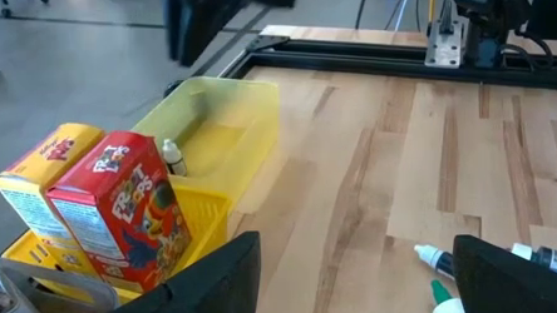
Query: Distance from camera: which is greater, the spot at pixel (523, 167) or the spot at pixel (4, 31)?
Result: The spot at pixel (4, 31).
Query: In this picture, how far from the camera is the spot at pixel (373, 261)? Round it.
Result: Approx. 35 cm.
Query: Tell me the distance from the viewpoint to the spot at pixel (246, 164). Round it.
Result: Approx. 44 cm.
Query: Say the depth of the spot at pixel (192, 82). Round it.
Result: Approx. 53 cm.
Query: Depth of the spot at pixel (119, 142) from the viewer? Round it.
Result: Approx. 31 cm.
